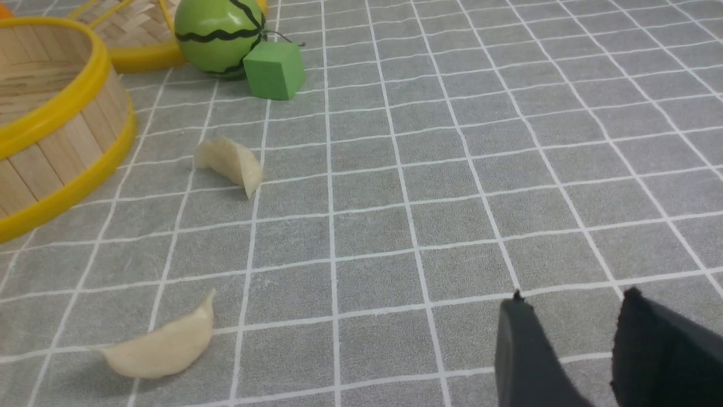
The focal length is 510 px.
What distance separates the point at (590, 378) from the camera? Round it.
approximately 23 cm
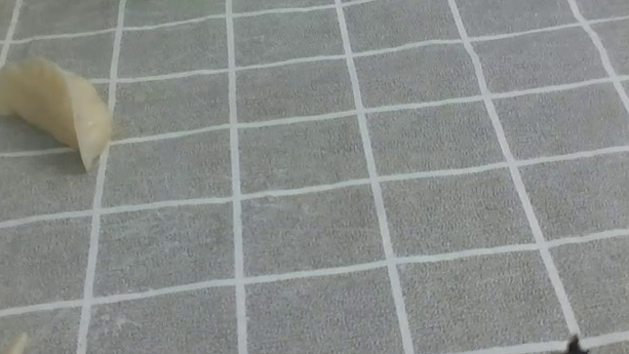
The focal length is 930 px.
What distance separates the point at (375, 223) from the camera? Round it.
approximately 31 cm
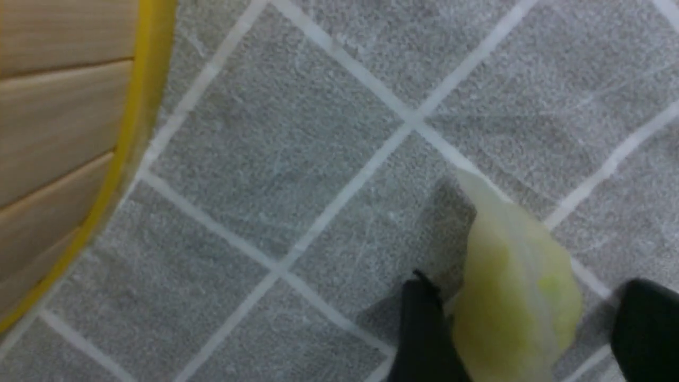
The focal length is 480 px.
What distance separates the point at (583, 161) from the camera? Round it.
approximately 11 cm
